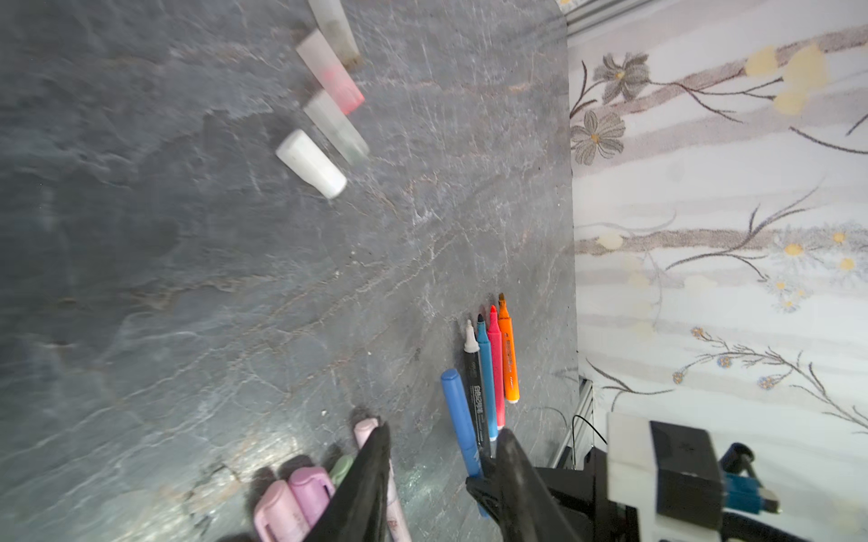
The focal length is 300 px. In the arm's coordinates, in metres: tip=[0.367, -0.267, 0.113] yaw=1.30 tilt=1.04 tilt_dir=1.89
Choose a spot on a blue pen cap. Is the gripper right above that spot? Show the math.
Blue pen cap: at (450, 379)
Spot straight below the gripper: (283, 381)
Error right in the image ~ 0.083 m
Error up in the image ~ -0.012 m
Image right, in the arm's axes = (cos(yaw), sin(yaw)) = (cos(1.30), sin(1.30)) = (0.267, 0.964)
Image up, in the arm's axes = (-sin(yaw), cos(yaw)) = (-0.964, 0.267)
Move = error right * image right + error up * image up = 0.083 * (0.267, 0.964) + (-0.012) * (-0.964, 0.267) = (0.034, 0.077) m
Target = tip + move = (0.367, -0.267) + (0.034, 0.077) = (0.401, -0.190) m
Length of the move = sqrt(0.034**2 + 0.077**2) = 0.084 m
Lined up (within 0.02 m)? 0.084 >= 0.02, so no
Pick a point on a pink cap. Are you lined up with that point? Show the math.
Pink cap: at (312, 486)
Spot straight below the gripper: (283, 381)
Error right in the image ~ 0.010 m
Error up in the image ~ -0.049 m
Image right, in the arm's axes = (cos(yaw), sin(yaw)) = (cos(1.30), sin(1.30)) = (0.267, 0.964)
Image up, in the arm's axes = (-sin(yaw), cos(yaw)) = (-0.964, 0.267)
Move = error right * image right + error up * image up = 0.010 * (0.267, 0.964) + (-0.049) * (-0.964, 0.267) = (0.050, -0.003) m
Target = tip + move = (0.367, -0.267) + (0.050, -0.003) = (0.417, -0.270) m
Length of the move = sqrt(0.050**2 + (-0.003)**2) = 0.050 m
Lined up (within 0.02 m)? 0.050 >= 0.02, so no
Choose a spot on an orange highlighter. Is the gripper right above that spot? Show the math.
Orange highlighter: at (504, 322)
Spot straight below the gripper: (283, 381)
Error right in the image ~ 0.229 m
Error up in the image ~ 0.002 m
Image right, in the arm's axes = (cos(yaw), sin(yaw)) = (cos(1.30), sin(1.30)) = (0.267, 0.964)
Image up, in the arm's axes = (-sin(yaw), cos(yaw)) = (-0.964, 0.267)
Move = error right * image right + error up * image up = 0.229 * (0.267, 0.964) + 0.002 * (-0.964, 0.267) = (0.059, 0.221) m
Target = tip + move = (0.367, -0.267) + (0.059, 0.221) = (0.426, -0.046) m
Length of the move = sqrt(0.059**2 + 0.221**2) = 0.229 m
Lined up (within 0.02 m)? 0.229 >= 0.02, so no
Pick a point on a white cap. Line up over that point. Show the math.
White cap: at (299, 153)
Spot straight below the gripper: (283, 381)
Error right in the image ~ -0.002 m
Error up in the image ~ 0.103 m
Image right, in the arm's axes = (cos(yaw), sin(yaw)) = (cos(1.30), sin(1.30)) = (0.267, 0.964)
Image up, in the arm's axes = (-sin(yaw), cos(yaw)) = (-0.964, 0.267)
Move = error right * image right + error up * image up = -0.002 * (0.267, 0.964) + 0.103 * (-0.964, 0.267) = (-0.100, 0.026) m
Target = tip + move = (0.367, -0.267) + (-0.100, 0.026) = (0.267, -0.241) m
Length of the move = sqrt((-0.100)**2 + 0.026**2) = 0.103 m
Lined up before moving (within 0.02 m)? 0.103 >= 0.02, so no
